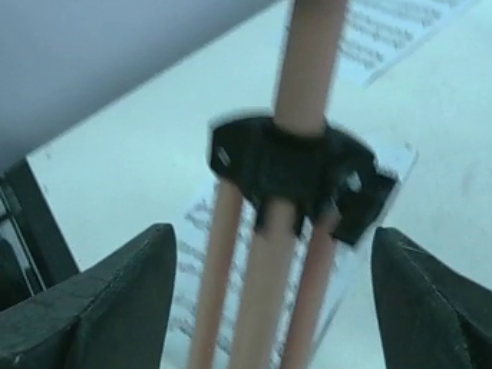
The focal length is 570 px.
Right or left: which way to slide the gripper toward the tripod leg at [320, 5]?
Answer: The answer is right.
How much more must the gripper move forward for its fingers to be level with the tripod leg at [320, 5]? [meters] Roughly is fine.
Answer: Approximately 0.06 metres.
